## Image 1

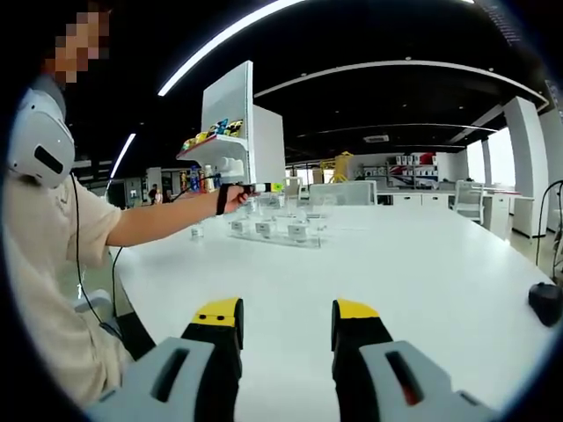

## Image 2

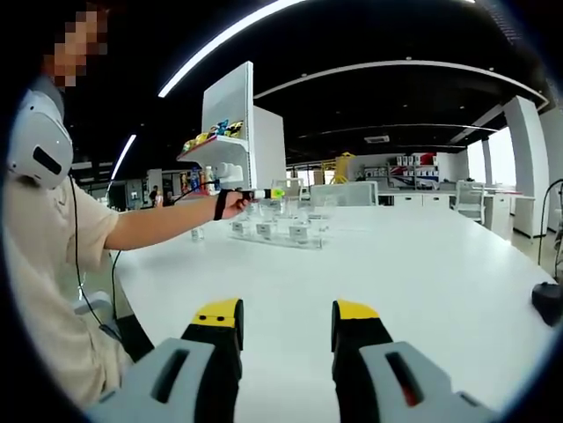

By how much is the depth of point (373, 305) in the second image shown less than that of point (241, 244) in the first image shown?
32.3 centimetres
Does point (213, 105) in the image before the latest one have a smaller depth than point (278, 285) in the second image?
no
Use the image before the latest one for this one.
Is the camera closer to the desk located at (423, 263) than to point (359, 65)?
yes
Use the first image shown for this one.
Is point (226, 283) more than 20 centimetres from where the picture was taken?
yes
